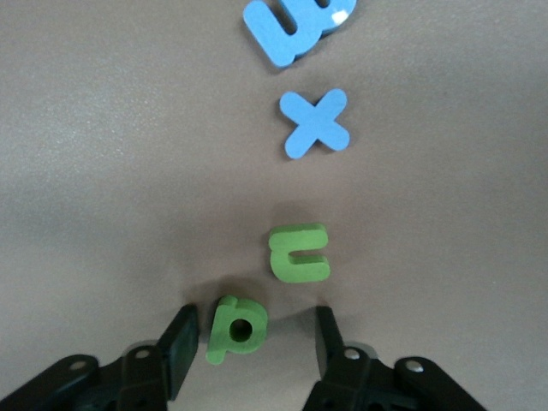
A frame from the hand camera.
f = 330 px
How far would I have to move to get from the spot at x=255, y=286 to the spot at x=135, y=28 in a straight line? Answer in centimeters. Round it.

Approx. 11 cm

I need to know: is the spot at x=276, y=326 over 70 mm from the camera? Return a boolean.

True

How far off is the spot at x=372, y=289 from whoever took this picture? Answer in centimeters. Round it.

Approx. 15 cm

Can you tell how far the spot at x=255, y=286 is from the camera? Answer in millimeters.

Approx. 148 mm

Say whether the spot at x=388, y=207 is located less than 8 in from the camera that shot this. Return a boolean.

True

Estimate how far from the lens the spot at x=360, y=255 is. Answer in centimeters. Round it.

Approx. 14 cm

